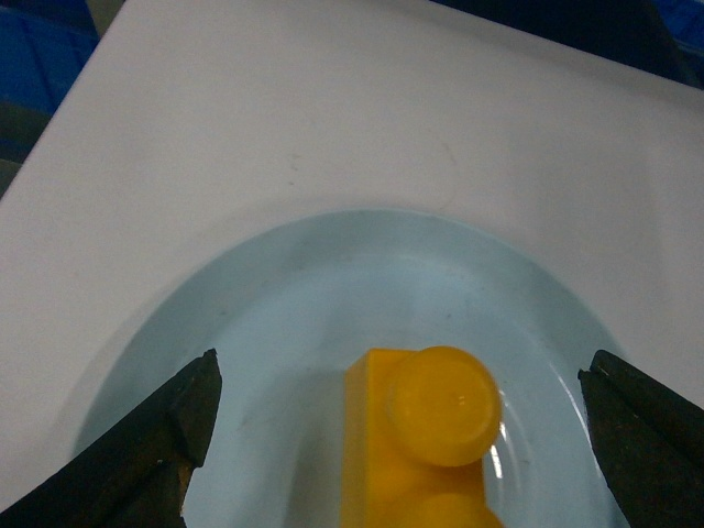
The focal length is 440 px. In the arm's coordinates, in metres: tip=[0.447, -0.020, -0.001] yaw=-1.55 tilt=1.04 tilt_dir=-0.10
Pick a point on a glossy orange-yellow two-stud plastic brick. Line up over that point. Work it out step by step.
Glossy orange-yellow two-stud plastic brick: at (424, 435)
Where the gripper would land: (400, 373)
Offset right in the image ≈ 0.005 m
Offset up in the image ≈ -0.014 m
Image right, in the arm's axes = (cos(yaw), sin(yaw)) = (cos(-1.55), sin(-1.55)) = (0.021, -1.000)
Image up, in the arm's axes = (-sin(yaw), cos(yaw)) = (1.000, 0.021)
Move = offset right · image right + offset up · image up = 0.005 · (0.021, -1.000) + (-0.014) · (1.000, 0.021) = (-0.014, -0.005) m
Target = tip + move = (0.447, -0.020) + (-0.014, -0.005) = (0.433, -0.025) m
Length of the move = √((-0.014)² + (-0.005)²) = 0.015 m
Already lined up (within 0.02 m)? 0.015 < 0.02, so yes
